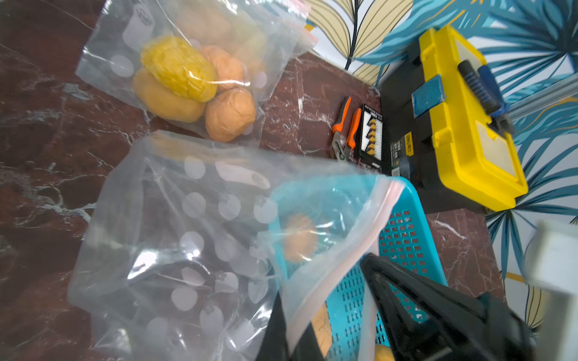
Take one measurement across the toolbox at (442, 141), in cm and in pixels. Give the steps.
Physical size ≈ 36.5 cm
Edges: (410, 45), (464, 207)
Apparent size = √((464 - 410)² + (207 - 45)²) = 171 px
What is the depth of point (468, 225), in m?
0.56
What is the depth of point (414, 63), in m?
0.47
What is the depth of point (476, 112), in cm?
35.2
